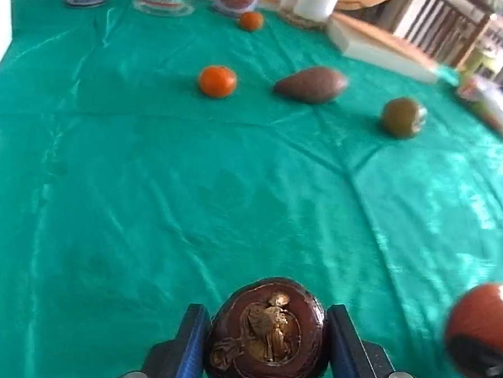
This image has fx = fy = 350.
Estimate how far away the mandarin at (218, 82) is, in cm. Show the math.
Physical span: about 3.5 cm
Opposite edges: (197, 82), (237, 82)
Span in pixels = 237 - 197 = 40 px
Distance = focal length * physical span / span in pixels = 350 * 3.5 / 40 = 30.6 cm
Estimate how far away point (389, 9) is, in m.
2.079
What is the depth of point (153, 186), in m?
0.223
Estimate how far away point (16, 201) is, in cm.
18.0
